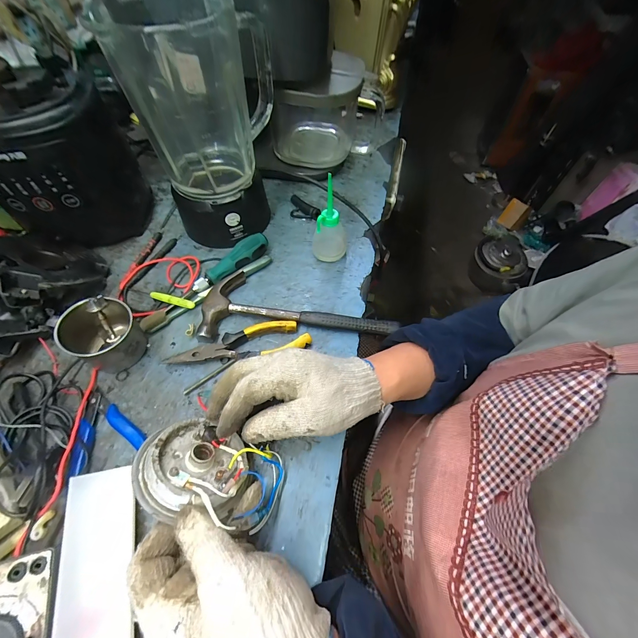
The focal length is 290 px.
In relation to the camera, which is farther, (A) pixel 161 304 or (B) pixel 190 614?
(A) pixel 161 304

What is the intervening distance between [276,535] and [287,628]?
0.292 ft

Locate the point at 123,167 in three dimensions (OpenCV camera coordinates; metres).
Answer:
(-0.278, -0.216, 0.417)

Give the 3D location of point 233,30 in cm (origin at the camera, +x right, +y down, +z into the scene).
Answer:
(-8.6, -29.0, 29.5)

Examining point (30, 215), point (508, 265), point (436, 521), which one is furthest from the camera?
point (508, 265)

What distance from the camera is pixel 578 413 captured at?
19.8 cm

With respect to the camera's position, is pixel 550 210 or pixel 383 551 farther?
pixel 550 210

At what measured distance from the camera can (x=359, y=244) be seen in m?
0.46

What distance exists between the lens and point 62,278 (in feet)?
1.13

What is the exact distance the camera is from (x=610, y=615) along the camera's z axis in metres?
0.14

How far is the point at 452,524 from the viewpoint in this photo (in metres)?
0.24

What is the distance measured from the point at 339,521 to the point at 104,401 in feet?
1.26

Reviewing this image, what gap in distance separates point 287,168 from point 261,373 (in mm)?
417

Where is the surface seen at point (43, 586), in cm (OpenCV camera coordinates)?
(-20.7, 20.1, 22.0)

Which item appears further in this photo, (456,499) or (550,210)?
(550,210)

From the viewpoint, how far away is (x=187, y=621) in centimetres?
18.0

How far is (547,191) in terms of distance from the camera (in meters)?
1.53

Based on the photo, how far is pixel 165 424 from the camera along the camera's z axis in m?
0.32

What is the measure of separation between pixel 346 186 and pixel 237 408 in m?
0.45

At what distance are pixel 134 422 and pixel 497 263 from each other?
1.50 metres

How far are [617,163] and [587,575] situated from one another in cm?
199.5

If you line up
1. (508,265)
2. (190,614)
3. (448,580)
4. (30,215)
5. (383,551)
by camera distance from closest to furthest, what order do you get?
(190,614) < (448,580) < (383,551) < (30,215) < (508,265)

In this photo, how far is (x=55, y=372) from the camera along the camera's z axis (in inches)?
13.46
